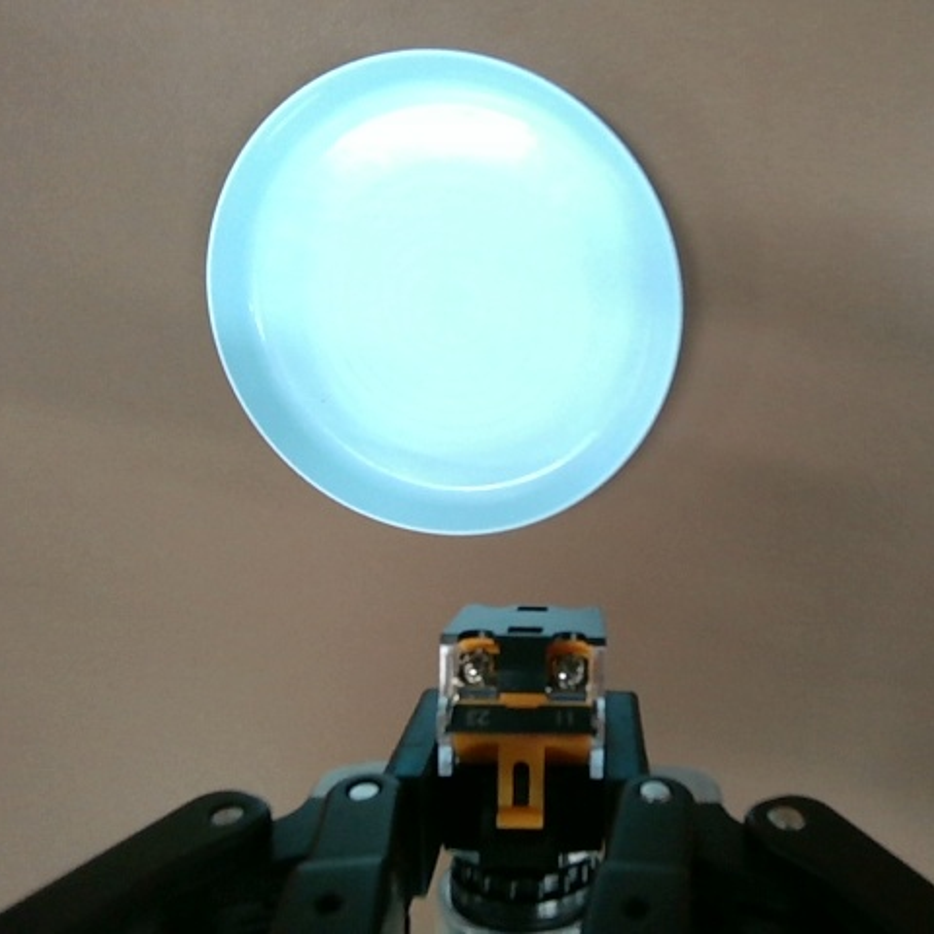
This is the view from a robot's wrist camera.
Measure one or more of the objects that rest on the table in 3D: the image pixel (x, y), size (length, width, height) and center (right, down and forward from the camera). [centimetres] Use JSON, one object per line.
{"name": "light blue plate", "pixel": [442, 288], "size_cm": [18.1, 17.8, 1.6], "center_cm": [-0.8, -6.2, 30.7]}

